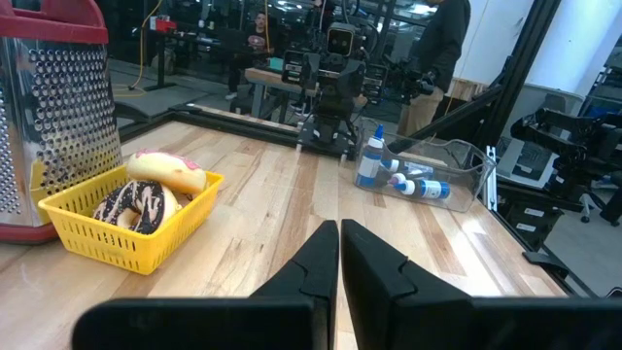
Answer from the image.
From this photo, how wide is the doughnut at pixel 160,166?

3.2 cm.

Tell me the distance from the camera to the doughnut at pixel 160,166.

32.2 cm.

